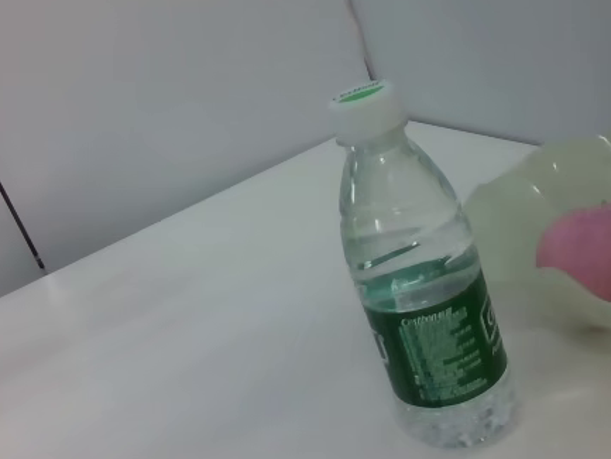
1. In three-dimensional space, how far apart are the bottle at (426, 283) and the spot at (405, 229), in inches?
It's about 1.0 in.
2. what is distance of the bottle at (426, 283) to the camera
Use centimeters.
Its depth is about 38.0 cm.
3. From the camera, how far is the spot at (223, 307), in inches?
Its depth is about 25.7 in.
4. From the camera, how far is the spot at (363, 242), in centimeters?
It's 38.4 cm away.
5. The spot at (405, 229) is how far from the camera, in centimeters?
It's 37.6 cm away.
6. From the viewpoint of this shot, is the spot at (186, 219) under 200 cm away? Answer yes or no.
yes
